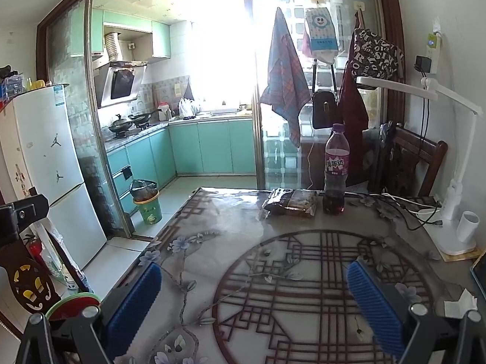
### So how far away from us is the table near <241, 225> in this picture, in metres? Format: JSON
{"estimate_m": 0.607}

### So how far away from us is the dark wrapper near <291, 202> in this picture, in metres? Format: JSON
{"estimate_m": 0.629}

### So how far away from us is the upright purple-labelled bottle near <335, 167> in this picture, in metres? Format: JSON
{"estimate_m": 0.549}

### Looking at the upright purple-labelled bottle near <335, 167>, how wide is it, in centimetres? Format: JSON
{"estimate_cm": 6.2}

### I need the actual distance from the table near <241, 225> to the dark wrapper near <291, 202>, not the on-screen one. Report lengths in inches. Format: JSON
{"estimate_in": 6.0}

